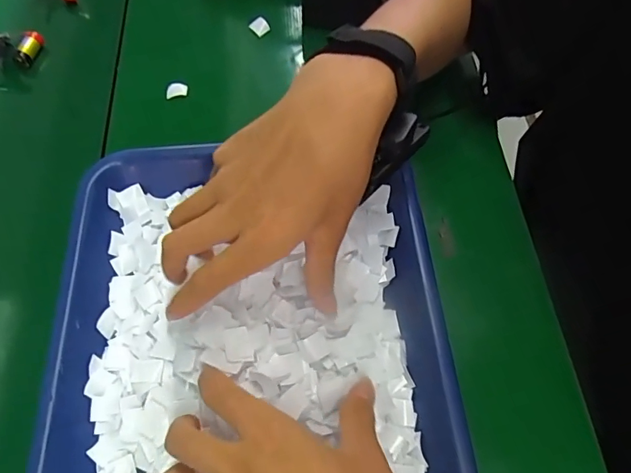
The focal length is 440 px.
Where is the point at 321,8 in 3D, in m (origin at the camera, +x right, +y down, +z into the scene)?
(0.004, -0.219, 0.435)

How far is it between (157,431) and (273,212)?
161 millimetres

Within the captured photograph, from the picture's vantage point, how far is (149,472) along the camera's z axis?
0.862 ft

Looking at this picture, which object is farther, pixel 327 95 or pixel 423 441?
pixel 423 441

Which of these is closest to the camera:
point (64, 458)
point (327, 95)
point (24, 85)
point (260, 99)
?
point (327, 95)

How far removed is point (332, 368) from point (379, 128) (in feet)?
0.478

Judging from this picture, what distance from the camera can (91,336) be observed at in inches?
11.20

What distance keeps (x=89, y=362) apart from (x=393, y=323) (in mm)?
206

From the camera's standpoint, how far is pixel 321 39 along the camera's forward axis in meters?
0.463

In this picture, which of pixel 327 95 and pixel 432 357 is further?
pixel 432 357

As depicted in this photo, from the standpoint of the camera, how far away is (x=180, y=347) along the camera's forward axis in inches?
11.30

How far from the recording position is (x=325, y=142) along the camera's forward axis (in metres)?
0.224

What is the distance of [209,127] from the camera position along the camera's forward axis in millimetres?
611

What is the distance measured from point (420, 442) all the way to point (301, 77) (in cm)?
22.0

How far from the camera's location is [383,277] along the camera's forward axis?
0.318 metres

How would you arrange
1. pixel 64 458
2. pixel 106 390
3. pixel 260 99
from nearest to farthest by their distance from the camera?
1. pixel 64 458
2. pixel 106 390
3. pixel 260 99

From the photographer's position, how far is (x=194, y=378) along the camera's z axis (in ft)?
0.920

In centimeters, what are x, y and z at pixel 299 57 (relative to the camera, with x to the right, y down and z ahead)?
(-2.1, -21.4, 53.6)

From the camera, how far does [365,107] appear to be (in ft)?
0.741

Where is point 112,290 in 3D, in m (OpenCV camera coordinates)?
(-0.149, 0.040, 0.309)

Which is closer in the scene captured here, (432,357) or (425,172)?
(432,357)

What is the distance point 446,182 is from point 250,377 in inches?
8.63

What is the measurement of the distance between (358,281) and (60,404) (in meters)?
0.211
